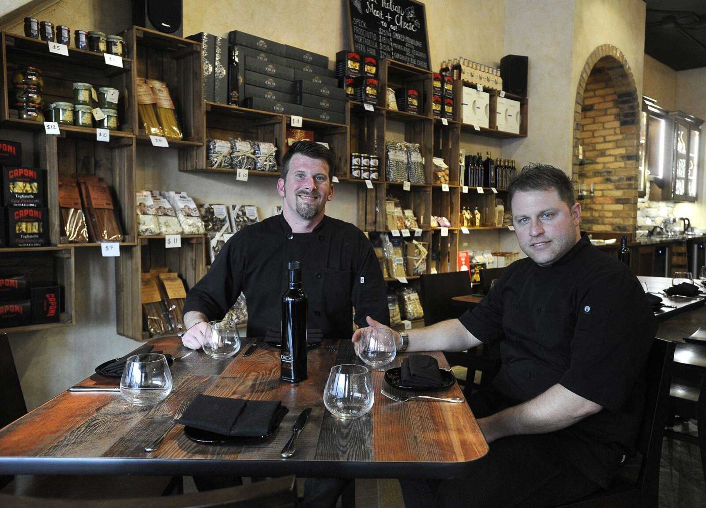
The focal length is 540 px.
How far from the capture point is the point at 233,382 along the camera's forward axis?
1.44 meters

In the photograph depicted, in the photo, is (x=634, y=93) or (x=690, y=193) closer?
(x=634, y=93)

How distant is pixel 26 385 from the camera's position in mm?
2820

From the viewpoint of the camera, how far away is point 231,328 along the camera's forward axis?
166 cm

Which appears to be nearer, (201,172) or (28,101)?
(28,101)

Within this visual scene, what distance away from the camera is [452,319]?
2.09 m

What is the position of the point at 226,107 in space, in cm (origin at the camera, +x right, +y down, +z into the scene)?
(-75, -87, 317)

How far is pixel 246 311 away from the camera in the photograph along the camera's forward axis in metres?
3.34

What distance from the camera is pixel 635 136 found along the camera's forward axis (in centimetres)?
671

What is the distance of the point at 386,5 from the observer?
4.47 metres

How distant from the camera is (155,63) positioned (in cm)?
317

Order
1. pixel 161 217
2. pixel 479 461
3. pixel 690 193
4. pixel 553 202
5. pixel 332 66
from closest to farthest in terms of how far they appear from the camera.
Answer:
1. pixel 479 461
2. pixel 553 202
3. pixel 161 217
4. pixel 332 66
5. pixel 690 193

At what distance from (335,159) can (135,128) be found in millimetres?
1557

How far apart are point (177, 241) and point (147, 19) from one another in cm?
118

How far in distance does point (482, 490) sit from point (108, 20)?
3.00m

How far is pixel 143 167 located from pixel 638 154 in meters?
6.02

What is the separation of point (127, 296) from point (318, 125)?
1730 millimetres

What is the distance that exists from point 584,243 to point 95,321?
259 centimetres

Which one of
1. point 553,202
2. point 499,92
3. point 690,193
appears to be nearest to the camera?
point 553,202

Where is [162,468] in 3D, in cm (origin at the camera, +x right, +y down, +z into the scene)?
(-35, 40, 100)

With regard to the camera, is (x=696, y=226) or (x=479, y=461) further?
(x=696, y=226)

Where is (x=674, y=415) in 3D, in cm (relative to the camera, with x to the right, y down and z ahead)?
(140, 70, 235)

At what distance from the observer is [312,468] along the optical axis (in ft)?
3.27
